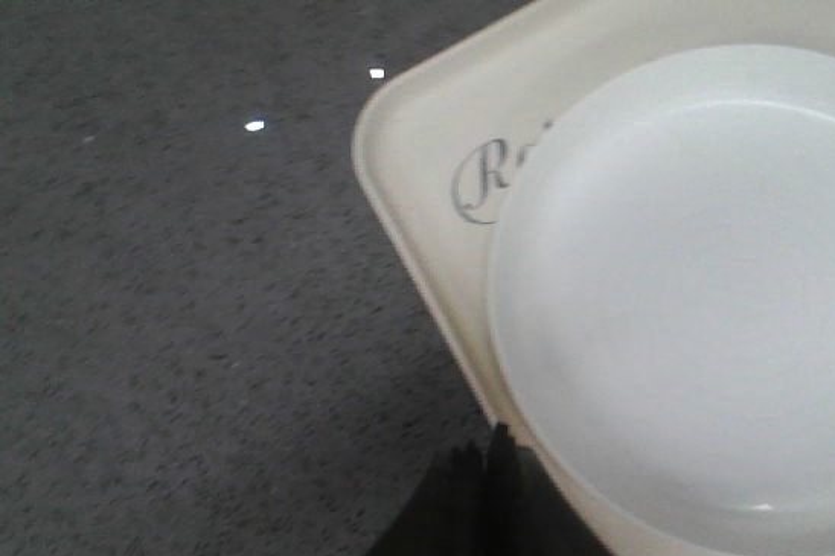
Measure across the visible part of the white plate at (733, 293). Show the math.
Real size: about 18.5 cm
Edge pixels: (732, 46), (732, 552)
Size in the image = 552 - 46 = 506 px
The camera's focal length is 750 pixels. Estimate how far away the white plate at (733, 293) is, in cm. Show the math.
Depth = focal length * real size / size in the image = 750 * 18.5 / 506 = 27.4 cm
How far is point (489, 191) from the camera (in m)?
0.306
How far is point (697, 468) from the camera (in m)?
0.270
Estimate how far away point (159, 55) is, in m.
0.342
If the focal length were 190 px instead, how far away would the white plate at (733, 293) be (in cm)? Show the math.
Depth = focal length * real size / size in the image = 190 * 18.5 / 506 = 6.9 cm
